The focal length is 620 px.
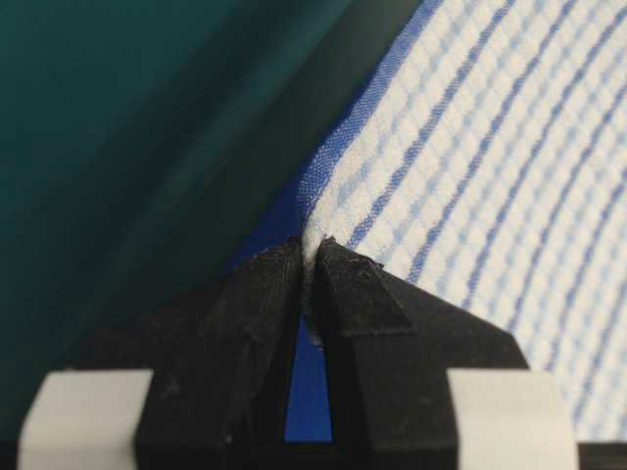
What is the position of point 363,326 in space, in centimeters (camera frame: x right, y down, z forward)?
(1.0, 1.5, 9.8)

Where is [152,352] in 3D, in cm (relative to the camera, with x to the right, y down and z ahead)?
(-2.2, 1.8, 9.0)

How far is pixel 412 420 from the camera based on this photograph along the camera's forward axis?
0.075 meters

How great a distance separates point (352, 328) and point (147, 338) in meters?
0.032

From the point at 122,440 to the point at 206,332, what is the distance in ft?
0.084

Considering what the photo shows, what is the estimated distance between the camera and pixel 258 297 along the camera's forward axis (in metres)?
0.112

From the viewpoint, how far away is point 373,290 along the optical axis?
4.54 inches

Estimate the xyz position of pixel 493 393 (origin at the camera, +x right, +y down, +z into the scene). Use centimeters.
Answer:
(2.4, 2.0, 7.8)

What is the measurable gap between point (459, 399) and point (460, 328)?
0.020 meters

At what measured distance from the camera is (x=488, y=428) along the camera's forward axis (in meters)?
0.073

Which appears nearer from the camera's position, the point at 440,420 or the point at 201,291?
the point at 440,420

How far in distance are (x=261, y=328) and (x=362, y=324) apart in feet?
0.054

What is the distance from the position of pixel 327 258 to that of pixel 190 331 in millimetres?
51

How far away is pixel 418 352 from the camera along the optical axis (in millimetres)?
89

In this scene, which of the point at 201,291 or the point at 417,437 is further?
the point at 201,291

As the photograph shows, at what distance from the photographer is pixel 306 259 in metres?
0.146

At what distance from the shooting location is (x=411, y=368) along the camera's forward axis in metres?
0.088

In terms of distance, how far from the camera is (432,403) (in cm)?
7.7

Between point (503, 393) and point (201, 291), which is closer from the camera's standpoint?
point (503, 393)

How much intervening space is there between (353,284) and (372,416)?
0.046m

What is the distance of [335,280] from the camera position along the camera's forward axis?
0.126 metres
